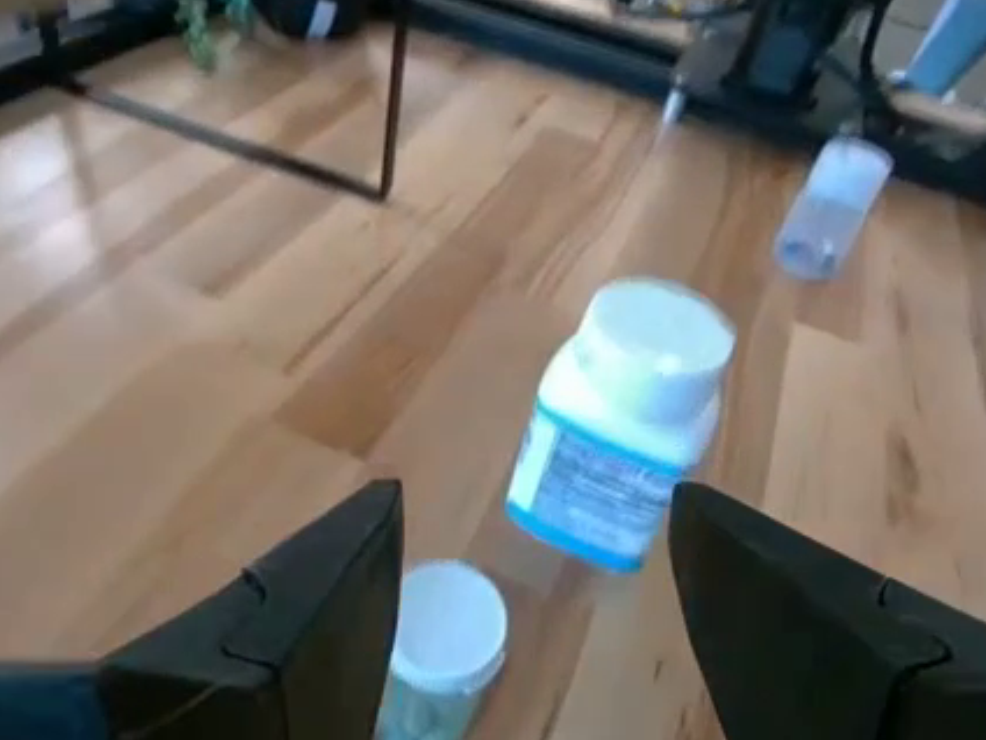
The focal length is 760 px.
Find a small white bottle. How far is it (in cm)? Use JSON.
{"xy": [624, 420], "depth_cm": 19.8}
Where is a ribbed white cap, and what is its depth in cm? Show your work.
Location: (654, 338)
Edges: (585, 314), (720, 382)
Apparent span = sqrt((720 - 585)^2 + (382 - 314)^2) = 151 px
Real span: about 3.9 cm
Distance from the camera = focal length * real span / apparent span = 760 * 3.9 / 151 = 19.6 cm
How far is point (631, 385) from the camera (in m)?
0.192
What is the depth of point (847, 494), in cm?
27.7
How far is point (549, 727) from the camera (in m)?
0.203
